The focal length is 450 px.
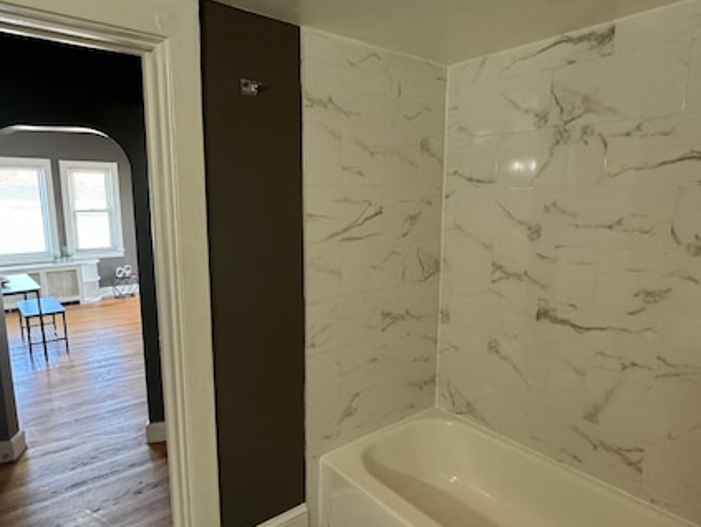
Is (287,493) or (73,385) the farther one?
(73,385)

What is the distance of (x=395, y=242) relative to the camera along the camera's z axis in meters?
2.15

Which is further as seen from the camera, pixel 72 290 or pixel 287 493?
pixel 72 290

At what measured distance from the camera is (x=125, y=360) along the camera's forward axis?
4.47 m

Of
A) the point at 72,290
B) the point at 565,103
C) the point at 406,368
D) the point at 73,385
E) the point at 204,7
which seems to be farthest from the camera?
the point at 72,290

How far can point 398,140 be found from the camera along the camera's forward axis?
209 centimetres

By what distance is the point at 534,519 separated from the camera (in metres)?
2.01

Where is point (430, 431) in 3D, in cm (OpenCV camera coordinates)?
(42, 88, 234)

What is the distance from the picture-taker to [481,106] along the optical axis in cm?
211

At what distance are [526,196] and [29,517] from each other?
2.83 meters

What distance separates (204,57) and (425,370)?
178cm

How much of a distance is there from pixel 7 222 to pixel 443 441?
6.63 m

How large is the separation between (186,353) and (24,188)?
632cm

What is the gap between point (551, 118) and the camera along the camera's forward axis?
1.87 meters

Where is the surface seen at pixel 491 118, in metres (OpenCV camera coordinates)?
(0.65, -0.67, 2.08)

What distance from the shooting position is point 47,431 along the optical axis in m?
3.06

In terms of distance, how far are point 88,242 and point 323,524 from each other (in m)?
6.46

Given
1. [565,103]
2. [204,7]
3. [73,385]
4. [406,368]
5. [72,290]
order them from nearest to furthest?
[204,7], [565,103], [406,368], [73,385], [72,290]

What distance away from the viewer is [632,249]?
5.49 ft

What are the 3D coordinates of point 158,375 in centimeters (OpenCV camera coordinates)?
(-124, 73, 294)

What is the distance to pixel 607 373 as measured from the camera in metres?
1.77

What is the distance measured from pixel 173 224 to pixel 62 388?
3120 millimetres

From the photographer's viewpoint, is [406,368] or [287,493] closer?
[287,493]
